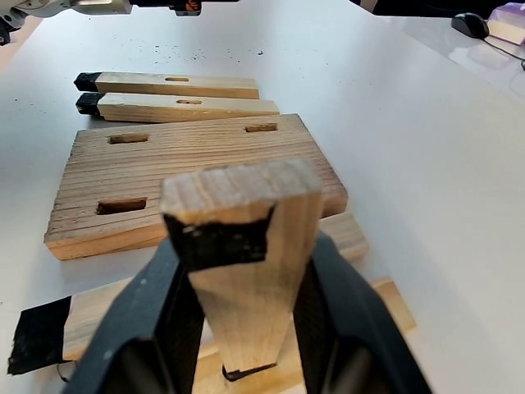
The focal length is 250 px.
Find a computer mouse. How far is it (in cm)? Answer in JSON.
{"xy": [469, 24], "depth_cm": 59.6}
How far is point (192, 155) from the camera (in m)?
0.236
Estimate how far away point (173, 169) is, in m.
0.223
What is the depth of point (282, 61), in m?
0.434
